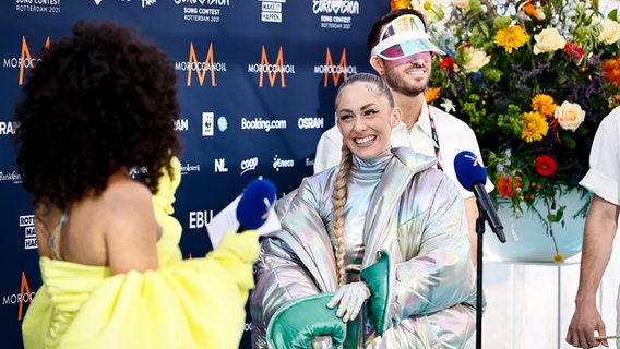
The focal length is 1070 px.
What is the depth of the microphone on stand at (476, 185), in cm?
350.6
